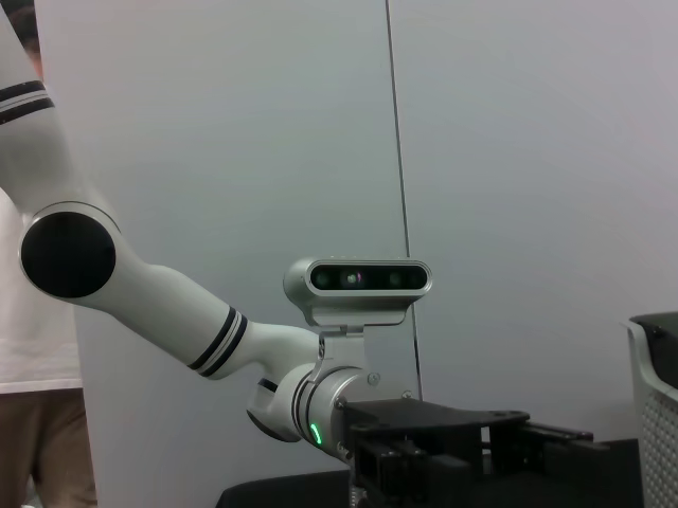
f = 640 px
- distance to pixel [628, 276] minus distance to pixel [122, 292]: 33.4 centimetres
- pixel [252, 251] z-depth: 72.7 centimetres
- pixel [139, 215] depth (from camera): 71.4 centimetres
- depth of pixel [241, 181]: 72.1 centimetres
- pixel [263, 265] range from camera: 72.8 centimetres
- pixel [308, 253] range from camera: 73.2 centimetres
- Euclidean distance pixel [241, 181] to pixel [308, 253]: 11.1 centimetres
